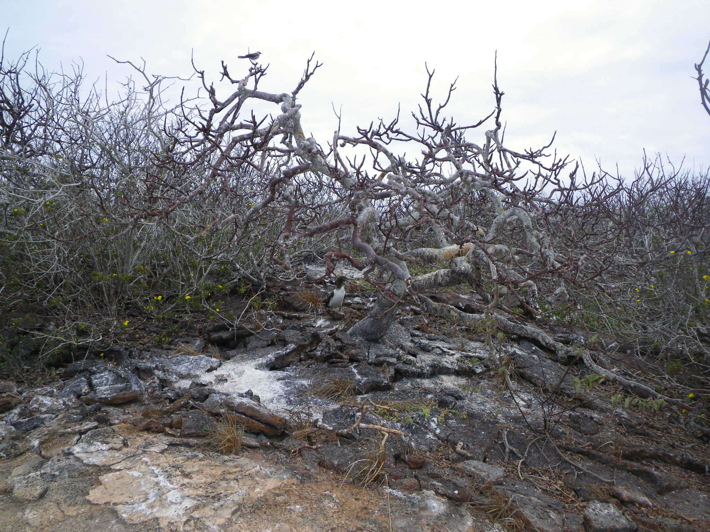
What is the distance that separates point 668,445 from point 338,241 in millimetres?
2957

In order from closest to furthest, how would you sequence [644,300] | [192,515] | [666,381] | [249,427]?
[192,515], [249,427], [666,381], [644,300]

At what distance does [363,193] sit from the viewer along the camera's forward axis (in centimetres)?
328

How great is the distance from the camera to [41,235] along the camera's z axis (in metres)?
4.60

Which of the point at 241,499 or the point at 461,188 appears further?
the point at 461,188

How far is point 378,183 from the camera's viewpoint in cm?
356

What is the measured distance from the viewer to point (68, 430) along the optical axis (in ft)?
9.83

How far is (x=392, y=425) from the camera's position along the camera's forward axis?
330 cm

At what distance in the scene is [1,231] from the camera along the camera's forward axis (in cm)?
434

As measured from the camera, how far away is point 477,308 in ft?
18.3

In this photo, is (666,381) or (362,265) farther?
(666,381)

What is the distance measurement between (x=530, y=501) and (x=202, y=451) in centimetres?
204

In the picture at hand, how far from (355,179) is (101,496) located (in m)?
3.23

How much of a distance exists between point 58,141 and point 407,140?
3726mm

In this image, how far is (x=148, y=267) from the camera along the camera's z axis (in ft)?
16.9

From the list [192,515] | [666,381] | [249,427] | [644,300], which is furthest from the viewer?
[644,300]

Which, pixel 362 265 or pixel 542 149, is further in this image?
pixel 542 149

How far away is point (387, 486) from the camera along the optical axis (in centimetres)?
268

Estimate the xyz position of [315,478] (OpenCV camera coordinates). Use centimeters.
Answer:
(-24, 130, 270)

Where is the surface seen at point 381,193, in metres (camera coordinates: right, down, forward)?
(0.23, -0.63, 3.78)

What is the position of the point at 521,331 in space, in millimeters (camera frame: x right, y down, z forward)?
(1526, 597, 4027)

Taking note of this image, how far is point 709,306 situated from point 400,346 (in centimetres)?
292

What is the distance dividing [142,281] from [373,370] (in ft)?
9.47
